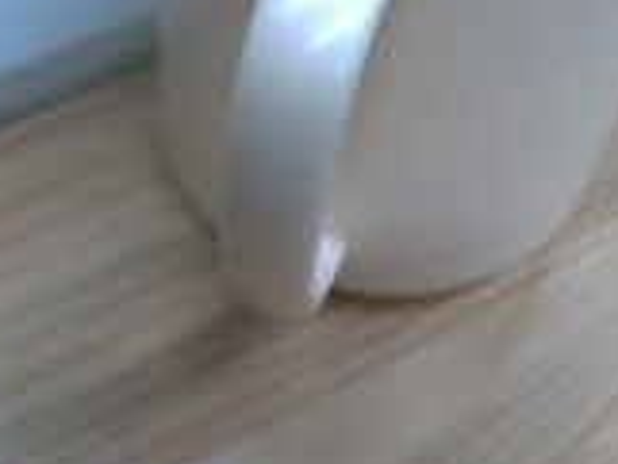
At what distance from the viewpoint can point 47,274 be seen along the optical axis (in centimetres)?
15.2

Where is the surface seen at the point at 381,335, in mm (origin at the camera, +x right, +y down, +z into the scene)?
(13, 19, 153)

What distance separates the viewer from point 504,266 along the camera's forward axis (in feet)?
0.531

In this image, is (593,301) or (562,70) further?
(593,301)

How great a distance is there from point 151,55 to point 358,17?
10.1cm

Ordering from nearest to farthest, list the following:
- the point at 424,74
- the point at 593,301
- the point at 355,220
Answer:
the point at 424,74 → the point at 355,220 → the point at 593,301

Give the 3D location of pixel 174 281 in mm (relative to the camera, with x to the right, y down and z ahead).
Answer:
(-25, 9, 155)

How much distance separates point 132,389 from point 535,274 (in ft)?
0.263

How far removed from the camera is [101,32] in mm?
173

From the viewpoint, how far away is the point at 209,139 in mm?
147

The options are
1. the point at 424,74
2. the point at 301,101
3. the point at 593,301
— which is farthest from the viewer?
the point at 593,301

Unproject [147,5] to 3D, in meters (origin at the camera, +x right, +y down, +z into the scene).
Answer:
(-0.035, -0.048, 0.179)

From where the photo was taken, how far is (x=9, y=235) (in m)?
0.156

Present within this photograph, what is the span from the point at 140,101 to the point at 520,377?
3.82 inches

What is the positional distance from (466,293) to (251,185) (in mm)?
77

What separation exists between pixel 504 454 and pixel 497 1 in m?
0.074

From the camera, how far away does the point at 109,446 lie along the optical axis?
0.133 metres

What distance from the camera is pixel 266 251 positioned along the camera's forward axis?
103 millimetres

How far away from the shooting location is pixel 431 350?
15.2 cm

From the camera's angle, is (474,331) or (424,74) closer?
(424,74)

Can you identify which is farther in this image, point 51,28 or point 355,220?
point 51,28

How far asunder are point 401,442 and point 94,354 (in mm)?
55

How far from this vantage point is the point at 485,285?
16.2 centimetres
